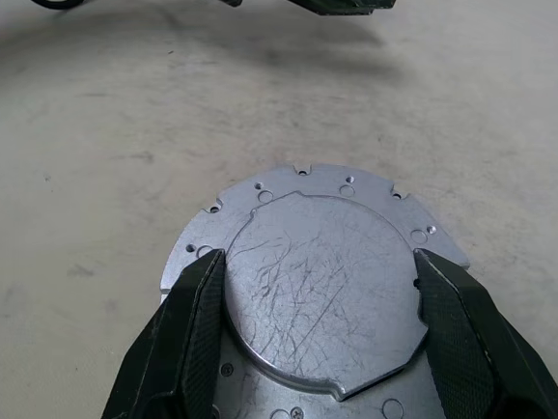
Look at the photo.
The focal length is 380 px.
**Question:** Measure the spot at pixel (442, 309) to the spot at pixel (15, 16), straight line. [mm]
**Answer:** 289

**Question:** Say how far the spot at pixel (70, 41) is from the spot at pixel (43, 405). [mm]
**Answer:** 198

**Question:** From the camera, how far is the spot at pixel (300, 410)? [mm]
**Answer:** 84

**Question:** Please tell me whether the spot at pixel (92, 15) or the spot at pixel (43, 405) is farther from the camera.
**Answer:** spot at pixel (92, 15)

**Question:** Find how much deeper the spot at pixel (70, 41) is than the spot at pixel (442, 309) in this image. [mm]
**Answer:** 134

**Question:** i need the depth for the spot at pixel (260, 341)
[mm]
**Answer:** 91

**Question:** Let me know the depth of the spot at pixel (15, 16). [mm]
**Answer:** 235

